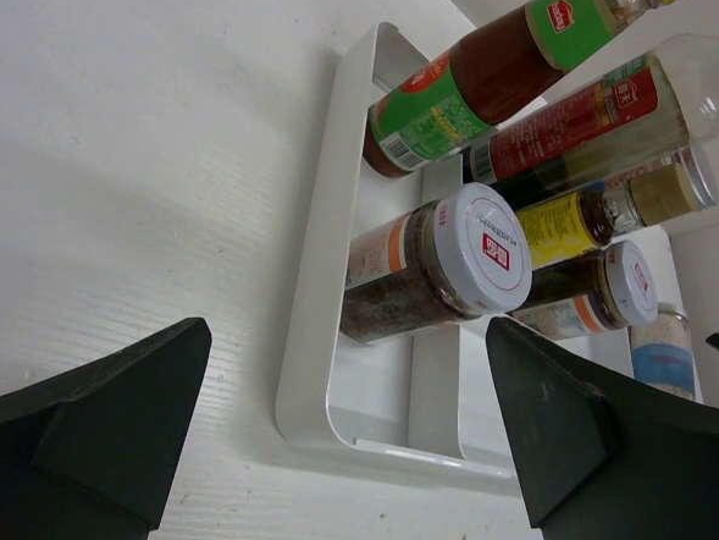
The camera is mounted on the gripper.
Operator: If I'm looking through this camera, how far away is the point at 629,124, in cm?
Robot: 27.9 cm
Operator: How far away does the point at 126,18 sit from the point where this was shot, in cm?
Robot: 23.5 cm
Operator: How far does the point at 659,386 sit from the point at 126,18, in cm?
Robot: 55.0 cm
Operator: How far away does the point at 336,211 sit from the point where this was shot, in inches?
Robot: 10.0 in
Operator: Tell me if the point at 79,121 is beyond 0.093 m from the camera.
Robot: Yes
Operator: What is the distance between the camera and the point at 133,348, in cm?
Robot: 11.4 cm
